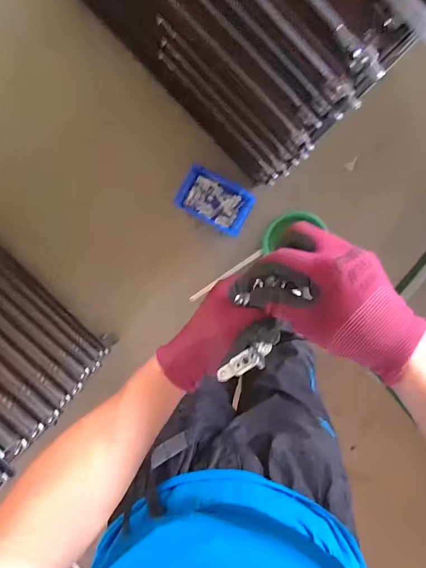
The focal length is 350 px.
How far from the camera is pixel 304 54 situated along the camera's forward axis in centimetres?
43.8

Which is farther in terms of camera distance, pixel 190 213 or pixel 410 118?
pixel 410 118

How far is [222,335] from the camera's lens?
14.20 inches

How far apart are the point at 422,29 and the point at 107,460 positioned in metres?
0.470

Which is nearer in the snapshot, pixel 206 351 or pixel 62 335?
pixel 206 351

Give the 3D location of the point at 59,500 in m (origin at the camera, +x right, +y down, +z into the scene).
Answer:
(-0.137, 0.193, 0.314)

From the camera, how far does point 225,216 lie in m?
1.313

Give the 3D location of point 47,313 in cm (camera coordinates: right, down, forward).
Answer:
(-56.5, 10.0, 120.2)

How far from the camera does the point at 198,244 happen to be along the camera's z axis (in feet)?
4.483

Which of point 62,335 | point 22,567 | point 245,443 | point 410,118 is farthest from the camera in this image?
point 410,118

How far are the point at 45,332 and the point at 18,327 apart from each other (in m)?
0.089

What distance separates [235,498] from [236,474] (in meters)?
0.048

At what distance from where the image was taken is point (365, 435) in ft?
4.606

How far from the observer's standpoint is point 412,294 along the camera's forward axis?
1133 millimetres

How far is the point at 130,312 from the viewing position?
4.666ft

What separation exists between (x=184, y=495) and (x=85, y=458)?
0.586 feet

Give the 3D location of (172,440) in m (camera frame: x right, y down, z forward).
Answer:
(-0.063, 0.243, 0.546)

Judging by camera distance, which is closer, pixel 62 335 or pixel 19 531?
pixel 19 531

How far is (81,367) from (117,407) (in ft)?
2.608

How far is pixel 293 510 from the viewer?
0.451m

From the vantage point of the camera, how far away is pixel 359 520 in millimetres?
1357

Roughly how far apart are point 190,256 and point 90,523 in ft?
3.626

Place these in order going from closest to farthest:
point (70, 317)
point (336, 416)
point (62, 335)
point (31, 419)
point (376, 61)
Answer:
point (376, 61) → point (31, 419) → point (62, 335) → point (70, 317) → point (336, 416)
